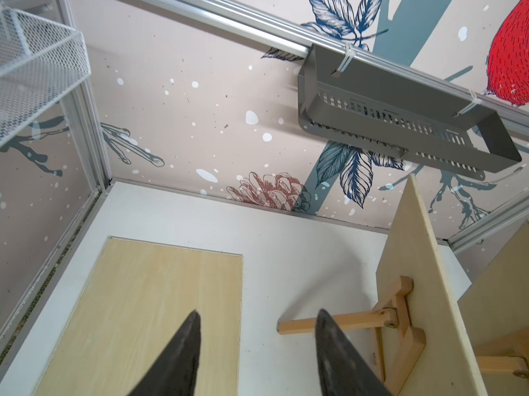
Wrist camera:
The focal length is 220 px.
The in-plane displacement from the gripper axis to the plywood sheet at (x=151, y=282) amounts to 213 millimeters left and 266 millimeters down.
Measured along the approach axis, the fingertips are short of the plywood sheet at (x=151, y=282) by 265 millimeters.
